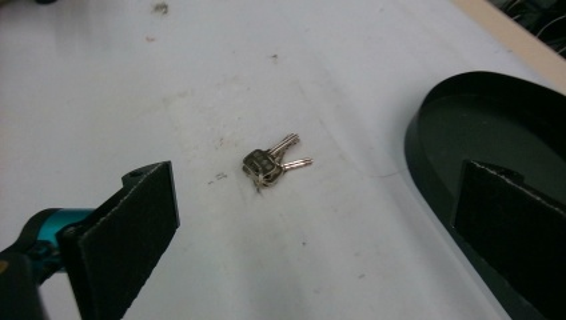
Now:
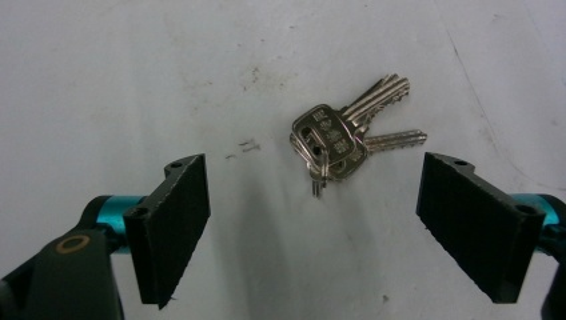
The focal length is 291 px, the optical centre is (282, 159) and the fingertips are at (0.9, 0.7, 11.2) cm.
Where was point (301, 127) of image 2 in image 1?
[247, 160]
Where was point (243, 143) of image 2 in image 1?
[217, 175]
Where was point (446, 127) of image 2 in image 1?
[322, 155]
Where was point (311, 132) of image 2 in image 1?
[253, 163]
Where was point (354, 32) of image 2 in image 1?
[270, 117]
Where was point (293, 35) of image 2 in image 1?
[240, 121]
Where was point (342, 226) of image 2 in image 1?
[276, 209]
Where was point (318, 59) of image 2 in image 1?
[254, 131]
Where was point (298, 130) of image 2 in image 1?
[246, 162]
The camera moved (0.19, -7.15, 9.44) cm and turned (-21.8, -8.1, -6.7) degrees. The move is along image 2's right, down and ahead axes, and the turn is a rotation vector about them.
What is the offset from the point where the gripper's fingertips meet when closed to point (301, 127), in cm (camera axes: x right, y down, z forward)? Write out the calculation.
Match in image 1: (247, 160)
Lens distortion: small
Corrected for the turn = (247, 160) rotated by (21.8, 8.1, 6.7) degrees = (295, 42)
Shift in y = 42 − 127 = -85 px
Pixels from centre = 42 − 159 = -117 px
Depth = (focal length × move down − pixels from centre × move ahead) / shift = (291 × (-7.15) − (-117) × 9.44) / (-85) = (-2080.65 − (-1104.48)) / (-85) = -976.17 / (-85) = 11.5 cm
Right of the camera = (x − centre x) × depth / focal length = (301 − 282) × 11.5 / 291 = 0.8 cm
Down from the camera = (y − centre y) × depth / focal length = (127 − 159) × 11.5 / 291 = -1.3 cm
Offset = (right, down, depth) − fingertips = (0.8, -1.3, 11.5) − (0.9, 0.7, 11.2) = (-0.1, -2.0, 0.3) cm
If I closed now, would that point be between the fingertips? maybe
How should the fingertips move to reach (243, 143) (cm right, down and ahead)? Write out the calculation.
Match in image 1: (217, 175)
Lens distortion: small
Corrected for the turn = (217, 175) rotated by (21.8, 8.1, 6.7) degrees = (262, 56)
Shift in y = 56 − 143 = -87 px
Pixels from centre = 56 − 159 = -103 px
Depth = (focal length × move down − pixels from centre × move ahead) / shift = (291 × (-7.15) − (-103) × 9.44) / (-87) = (-2080.65 − (-972.32)) / (-87) = -1108.33 / (-87) = 12.7 cm
Right of the camera = (x − centre x) × depth / focal length = (243 − 282) × 12.7 / 291 = -1.7 cm
Down from the camera = (y − centre y) × depth / focal length = (143 − 159) × 12.7 / 291 = -0.7 cm
Offset = (right, down, depth) − fingertips = (-1.7, -0.7, 12.7) − (0.9, 0.7, 11.2) = (-2.6, -1.4, 1.5) cm
If I closed now, would that point be between the fingertips? no
